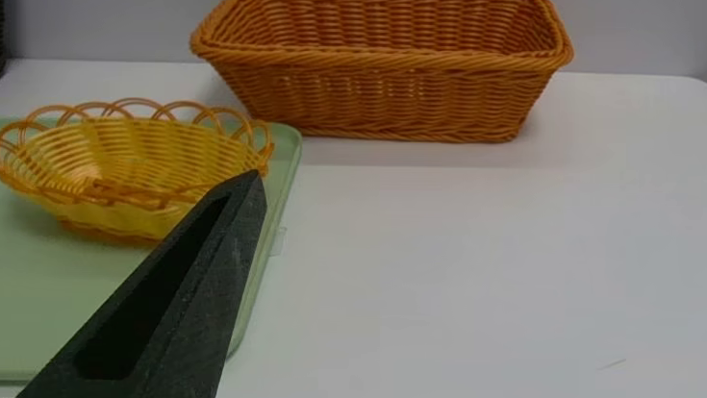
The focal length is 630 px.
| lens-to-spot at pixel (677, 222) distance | 0.413 m |
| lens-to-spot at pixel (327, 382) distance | 0.317 m |
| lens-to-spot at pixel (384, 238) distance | 0.416 m |
